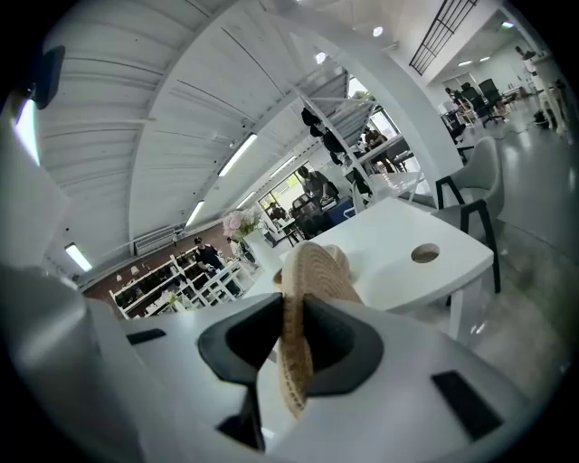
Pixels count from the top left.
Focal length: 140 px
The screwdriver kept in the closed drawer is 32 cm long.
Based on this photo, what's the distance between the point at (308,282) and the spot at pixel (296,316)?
0.032 meters
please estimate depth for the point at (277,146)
3.743 meters
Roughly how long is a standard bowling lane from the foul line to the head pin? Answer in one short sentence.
A standard bowling lane is about 18 metres (60 feet) from the foul line to the head pin.
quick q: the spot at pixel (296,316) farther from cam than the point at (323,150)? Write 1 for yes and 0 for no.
0
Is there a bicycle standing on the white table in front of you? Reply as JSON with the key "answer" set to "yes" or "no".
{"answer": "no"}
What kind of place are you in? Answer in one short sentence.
You are in a large indoor workspace with tables and chairs.
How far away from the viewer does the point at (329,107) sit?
1.327 meters
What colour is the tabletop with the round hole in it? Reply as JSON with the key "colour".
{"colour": "white"}
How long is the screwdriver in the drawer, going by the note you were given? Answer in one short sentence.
The screwdriver is 32 cm long.
